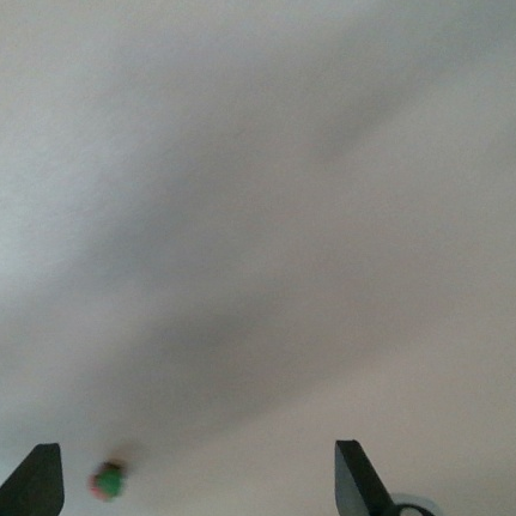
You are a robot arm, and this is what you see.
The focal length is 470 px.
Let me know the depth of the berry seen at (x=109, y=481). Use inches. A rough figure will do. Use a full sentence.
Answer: The estimated depth of the berry seen at (x=109, y=481) from the camera is 17 in.
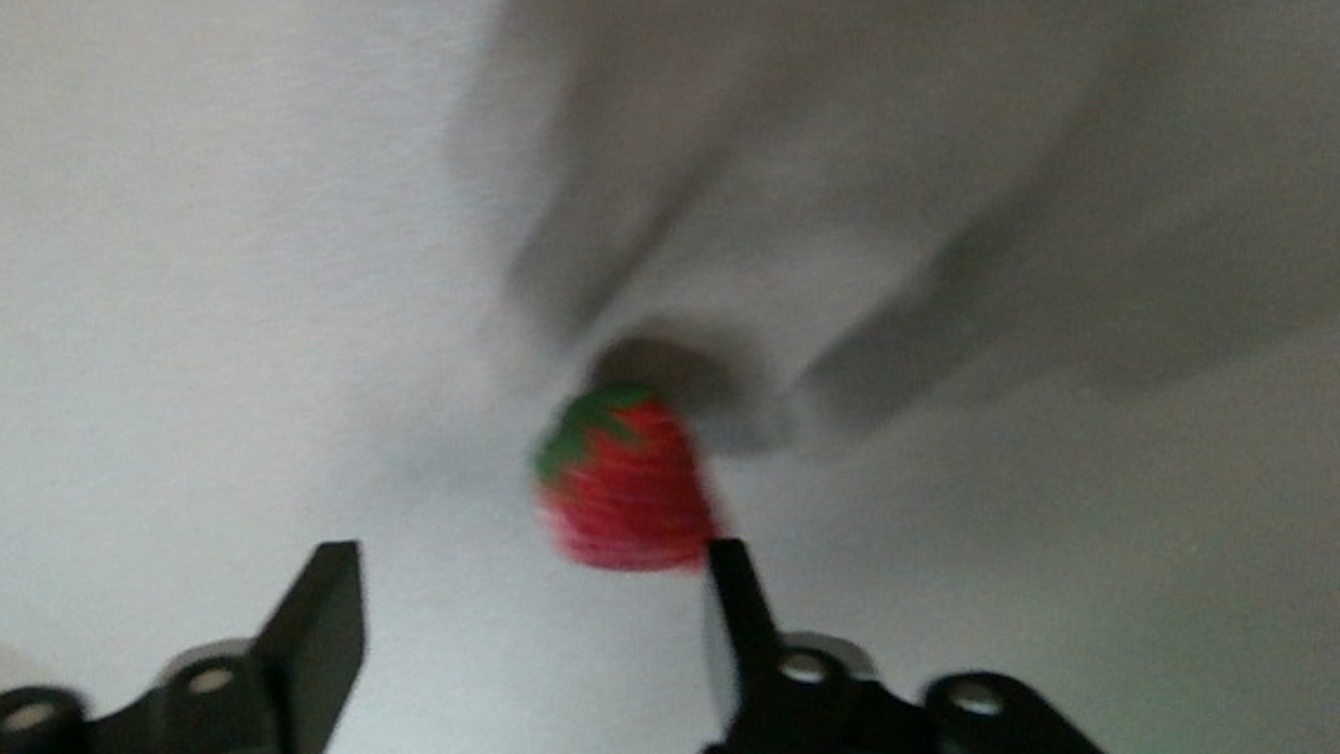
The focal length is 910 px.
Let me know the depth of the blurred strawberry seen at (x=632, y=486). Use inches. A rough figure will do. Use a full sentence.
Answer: The estimated depth of the blurred strawberry seen at (x=632, y=486) from the camera is 6 in.
